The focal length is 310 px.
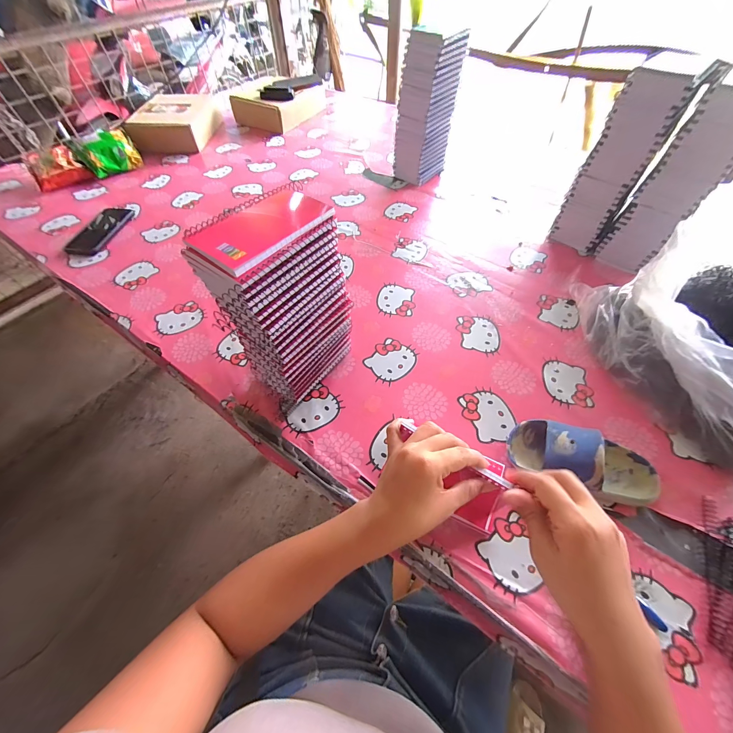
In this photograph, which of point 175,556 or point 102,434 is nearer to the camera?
point 175,556

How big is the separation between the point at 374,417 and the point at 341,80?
2.10 m

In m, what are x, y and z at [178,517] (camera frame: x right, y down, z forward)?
(-0.720, 0.576, 1.185)

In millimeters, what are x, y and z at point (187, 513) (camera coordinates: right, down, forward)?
(-687, 563, 1189)

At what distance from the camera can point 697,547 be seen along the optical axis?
36.2 centimetres

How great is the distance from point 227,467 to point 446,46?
1.43 metres

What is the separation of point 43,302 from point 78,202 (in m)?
0.64

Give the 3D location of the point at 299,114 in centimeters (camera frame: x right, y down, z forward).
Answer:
(-23.2, -86.6, 106.5)

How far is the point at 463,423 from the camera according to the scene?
1.483ft

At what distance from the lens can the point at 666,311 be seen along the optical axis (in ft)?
1.29

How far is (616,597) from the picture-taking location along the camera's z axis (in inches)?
8.67

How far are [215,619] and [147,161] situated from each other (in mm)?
1161

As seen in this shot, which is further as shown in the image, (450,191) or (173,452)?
(173,452)

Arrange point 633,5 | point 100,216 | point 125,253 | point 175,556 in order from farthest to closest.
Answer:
point 633,5
point 175,556
point 100,216
point 125,253

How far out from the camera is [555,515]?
0.25m

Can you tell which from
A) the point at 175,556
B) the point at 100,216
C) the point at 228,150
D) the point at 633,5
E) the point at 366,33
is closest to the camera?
the point at 100,216

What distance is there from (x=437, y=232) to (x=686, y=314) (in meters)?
0.48

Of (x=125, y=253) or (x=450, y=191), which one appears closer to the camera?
(x=125, y=253)

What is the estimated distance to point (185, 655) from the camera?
0.24 m

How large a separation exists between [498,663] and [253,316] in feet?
1.91

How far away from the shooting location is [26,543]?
3.631 ft

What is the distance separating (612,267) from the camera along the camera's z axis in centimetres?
63.6

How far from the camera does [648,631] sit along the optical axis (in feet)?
0.72
